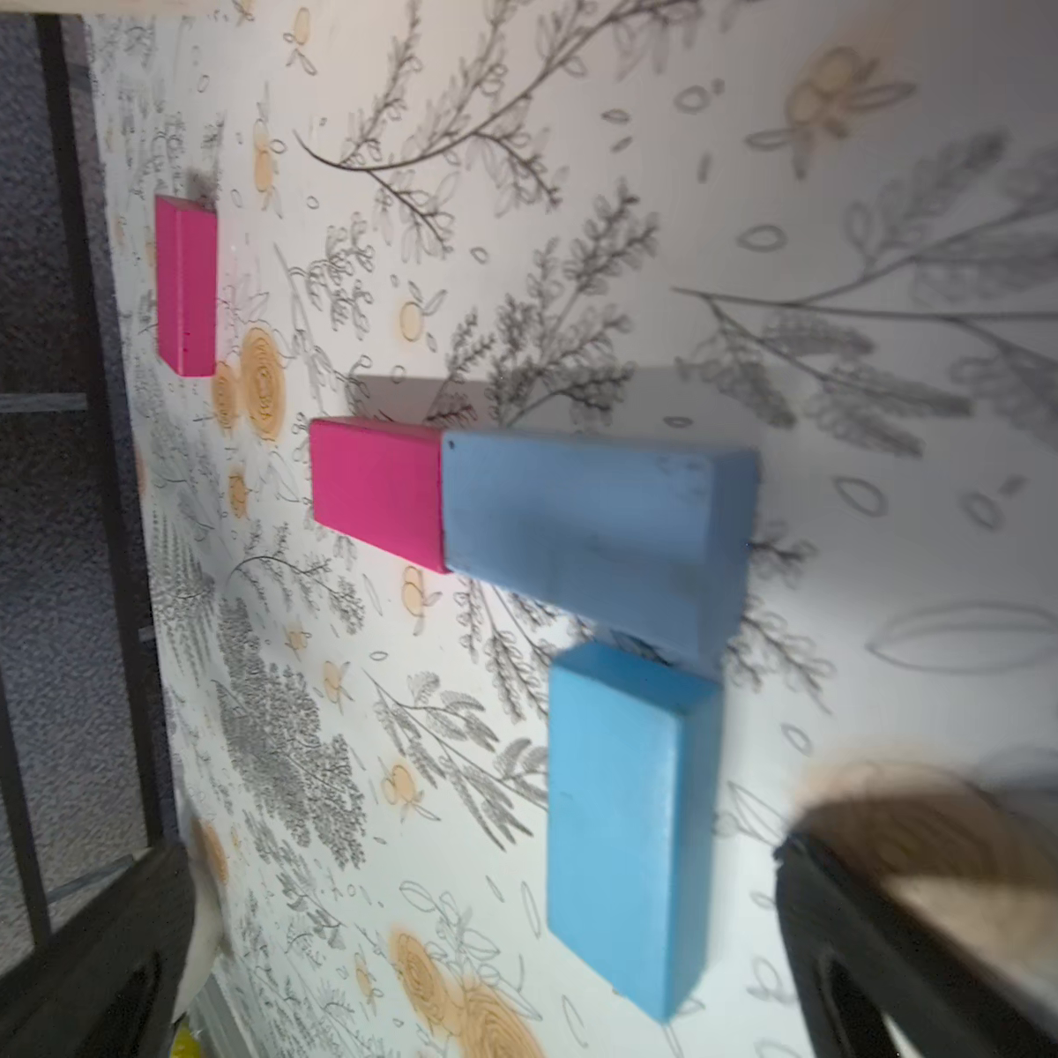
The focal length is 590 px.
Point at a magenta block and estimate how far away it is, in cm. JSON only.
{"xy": [185, 229], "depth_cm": 22.6}
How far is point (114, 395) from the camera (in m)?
0.425
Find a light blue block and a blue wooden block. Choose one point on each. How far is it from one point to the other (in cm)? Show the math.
Light blue block: at (632, 714), depth ≈ 10.3 cm
Blue wooden block: at (608, 526), depth ≈ 9.9 cm
Offset across the image ≈ 3.1 cm
Depth offset = 10.3 - 9.9 = 0.4 cm
Distance = sqrt(offset across the image^2 + depth offset^2) = sqrt(3.1^2 + 0.4^2) = 3.1 cm
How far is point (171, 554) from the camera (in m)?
0.357
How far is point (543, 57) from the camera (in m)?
0.113
